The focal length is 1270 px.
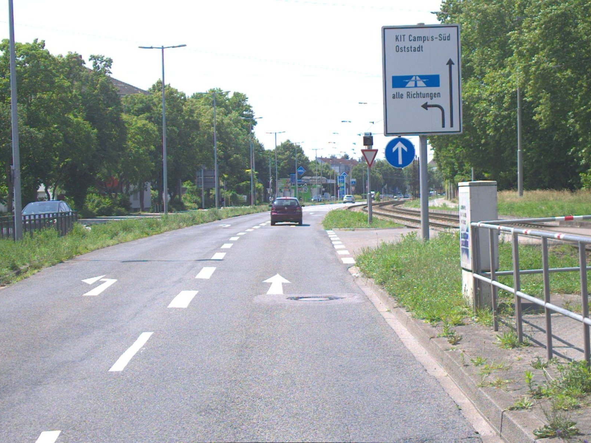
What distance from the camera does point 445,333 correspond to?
12661 mm

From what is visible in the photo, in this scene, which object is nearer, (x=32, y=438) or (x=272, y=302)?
(x=32, y=438)

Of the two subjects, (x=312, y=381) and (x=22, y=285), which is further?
(x=22, y=285)

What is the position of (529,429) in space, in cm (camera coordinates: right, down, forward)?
(141, 125, 766)

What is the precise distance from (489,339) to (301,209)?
5238 centimetres

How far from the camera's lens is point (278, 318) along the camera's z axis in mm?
15627

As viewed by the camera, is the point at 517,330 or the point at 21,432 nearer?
the point at 21,432

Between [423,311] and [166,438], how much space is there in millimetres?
6526

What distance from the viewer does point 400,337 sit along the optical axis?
1344 centimetres

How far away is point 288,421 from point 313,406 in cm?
67

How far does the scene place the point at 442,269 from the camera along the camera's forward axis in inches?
722

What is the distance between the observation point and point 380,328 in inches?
563

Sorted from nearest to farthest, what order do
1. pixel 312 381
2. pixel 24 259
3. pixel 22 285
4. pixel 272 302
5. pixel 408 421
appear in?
pixel 408 421 → pixel 312 381 → pixel 272 302 → pixel 22 285 → pixel 24 259

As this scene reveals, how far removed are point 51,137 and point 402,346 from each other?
68.1 metres

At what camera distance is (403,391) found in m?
9.78

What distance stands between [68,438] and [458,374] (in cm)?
391

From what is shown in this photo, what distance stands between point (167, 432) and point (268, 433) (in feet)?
2.13

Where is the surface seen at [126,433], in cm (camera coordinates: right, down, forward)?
(-107, 133, 800)

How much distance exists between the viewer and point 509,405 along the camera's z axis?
8446 millimetres

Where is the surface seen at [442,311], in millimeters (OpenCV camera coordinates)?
(1597, 974, 13743)

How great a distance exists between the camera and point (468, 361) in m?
10.6

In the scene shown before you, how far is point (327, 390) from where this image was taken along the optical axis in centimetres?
992

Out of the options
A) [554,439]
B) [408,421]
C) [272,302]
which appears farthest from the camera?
[272,302]
